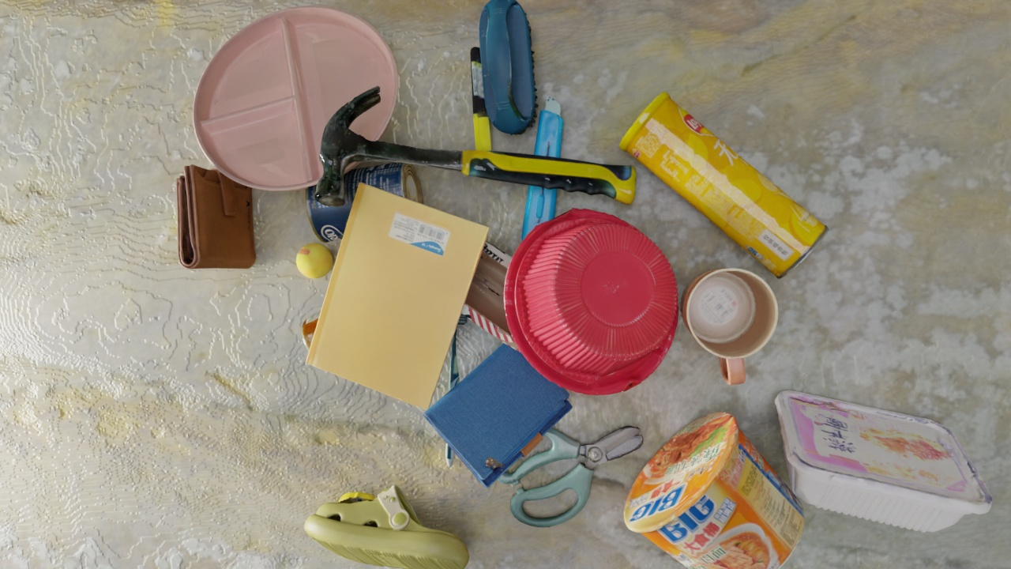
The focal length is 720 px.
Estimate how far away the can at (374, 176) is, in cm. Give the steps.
Edge pixels: (309, 219), (417, 174)
Real size across the line of sight ≈ 12.7 cm
Apparent size = √((417 - 309)² + (219 - 174)²) = 117 px
Distance = focal length × real size / apparent size = 720 × 12.7 / 117 = 78.2 cm
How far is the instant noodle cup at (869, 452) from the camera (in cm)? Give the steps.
Edge pixels: (783, 447), (990, 494)
Real size across the line of sight ≈ 20.4 cm
Apparent size = √((990 - 783)² + (494 - 447)²) = 212 px
Distance = focal length × real size / apparent size = 720 × 20.4 / 212 = 69.3 cm
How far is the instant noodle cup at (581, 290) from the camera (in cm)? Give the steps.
Edge pixels: (588, 209), (588, 394)
Real size across the line of sight ≈ 18.4 cm
Apparent size = 394 - 209 = 185 px
Distance = focal length × real size / apparent size = 720 × 18.4 / 185 = 71.6 cm
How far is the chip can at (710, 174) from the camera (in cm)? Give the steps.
Edge pixels: (638, 116), (805, 255)
Real size across the line of sight ≈ 22.0 cm
Apparent size = √((805 - 638)² + (255 - 116)²) = 217 px
Distance = focal length × real size / apparent size = 720 × 22.0 / 217 = 73.0 cm
